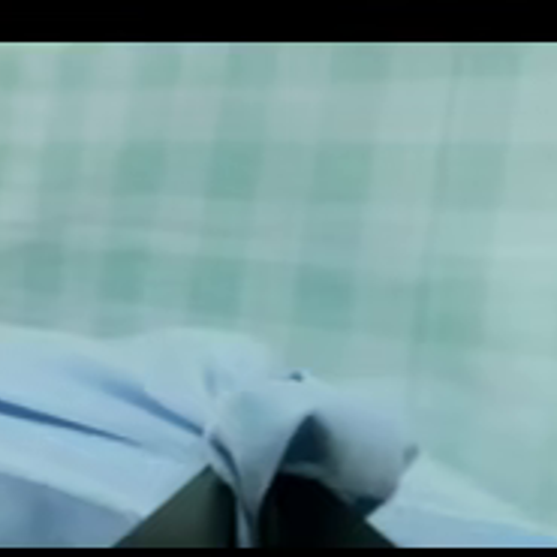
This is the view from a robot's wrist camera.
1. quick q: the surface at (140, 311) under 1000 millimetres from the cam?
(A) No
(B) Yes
(B) Yes
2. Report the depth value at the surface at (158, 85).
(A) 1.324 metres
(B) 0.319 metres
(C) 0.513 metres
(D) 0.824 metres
(C) 0.513 metres
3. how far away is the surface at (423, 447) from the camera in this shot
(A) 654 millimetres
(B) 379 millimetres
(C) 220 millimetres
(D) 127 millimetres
(B) 379 millimetres
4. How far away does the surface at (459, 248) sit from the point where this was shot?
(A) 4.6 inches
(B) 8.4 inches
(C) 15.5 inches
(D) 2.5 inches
(C) 15.5 inches
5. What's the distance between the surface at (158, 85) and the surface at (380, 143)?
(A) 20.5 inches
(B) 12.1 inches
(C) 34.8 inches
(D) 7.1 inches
(D) 7.1 inches
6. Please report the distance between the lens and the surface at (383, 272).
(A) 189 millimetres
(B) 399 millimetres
(B) 399 millimetres
